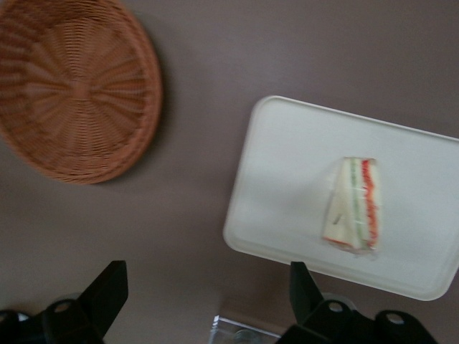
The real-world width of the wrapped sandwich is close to 7.5 cm.
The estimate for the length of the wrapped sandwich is 14.5 cm.
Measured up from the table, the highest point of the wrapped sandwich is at 8.3 cm.
